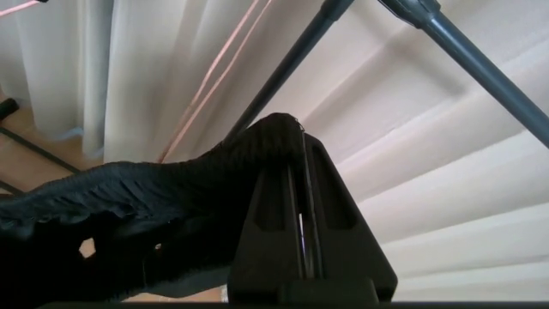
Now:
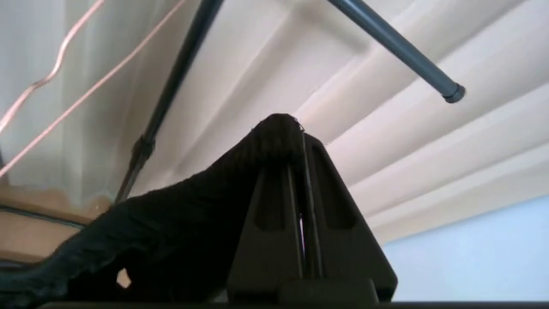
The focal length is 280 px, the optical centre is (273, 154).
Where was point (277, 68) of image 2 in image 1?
[359, 99]
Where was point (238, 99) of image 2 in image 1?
[313, 123]
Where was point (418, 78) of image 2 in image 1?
[519, 133]
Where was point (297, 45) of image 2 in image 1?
[385, 79]
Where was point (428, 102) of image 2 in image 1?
[528, 161]
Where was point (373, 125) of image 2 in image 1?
[454, 175]
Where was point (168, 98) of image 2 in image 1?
[255, 111]
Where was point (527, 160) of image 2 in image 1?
out of view
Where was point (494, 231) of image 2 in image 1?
out of view
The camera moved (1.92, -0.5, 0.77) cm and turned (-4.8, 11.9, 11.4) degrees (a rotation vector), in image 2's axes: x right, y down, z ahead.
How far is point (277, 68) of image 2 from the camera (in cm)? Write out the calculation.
Same point in image 1: (359, 99)
Lens distortion: small
Without the rotation = (359, 99) rotated by (4.8, -11.9, -11.4) degrees = (285, 67)
Parallax in x = 285 - 277 = 8 px, too small to triangulate
Estimated depth: about 57.8 cm
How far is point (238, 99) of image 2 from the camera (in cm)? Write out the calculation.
Same point in image 1: (313, 123)
Lens distortion: small
Without the rotation = (313, 123) rotated by (4.8, -11.9, -11.4) degrees = (246, 98)
Parallax in x = 246 - 238 = 8 px, too small to triangulate
Estimated depth: about 68.0 cm
